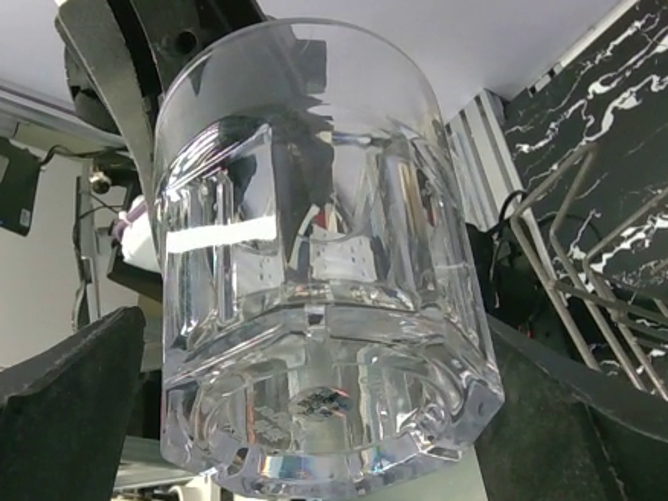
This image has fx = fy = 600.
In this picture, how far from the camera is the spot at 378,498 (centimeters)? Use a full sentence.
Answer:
The spot at 378,498 sits 76.1 cm from the camera.
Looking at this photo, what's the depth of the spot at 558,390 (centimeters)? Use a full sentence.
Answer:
Relative to the camera, the spot at 558,390 sits at a depth of 9.1 cm.
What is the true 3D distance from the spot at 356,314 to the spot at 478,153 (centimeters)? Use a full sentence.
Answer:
The real-world distance between the spot at 356,314 and the spot at 478,153 is approximately 72.4 cm.
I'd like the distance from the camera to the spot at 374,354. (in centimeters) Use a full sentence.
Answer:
The scene depth at the spot at 374,354 is 10.2 cm.
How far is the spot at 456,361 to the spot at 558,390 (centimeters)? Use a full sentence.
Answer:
Measured point to point, the spot at 456,361 and the spot at 558,390 are 1.9 cm apart.
